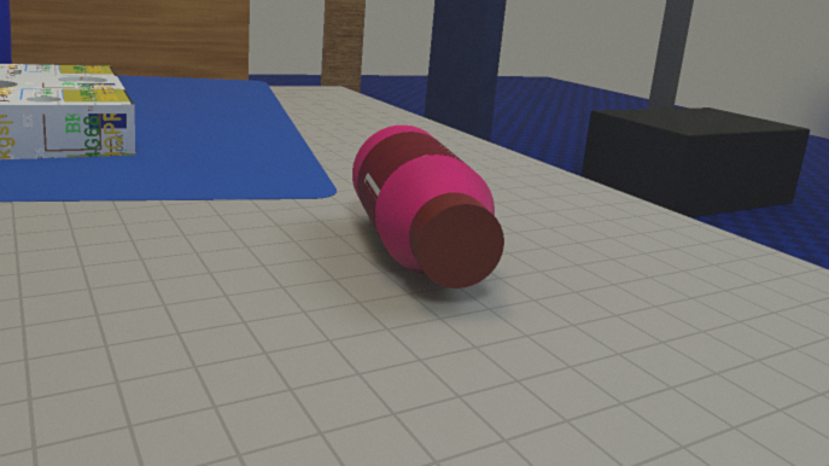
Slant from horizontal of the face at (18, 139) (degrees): 90°
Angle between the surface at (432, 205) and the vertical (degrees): 53°
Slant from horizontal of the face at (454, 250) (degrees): 90°
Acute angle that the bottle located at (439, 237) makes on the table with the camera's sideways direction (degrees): 76°
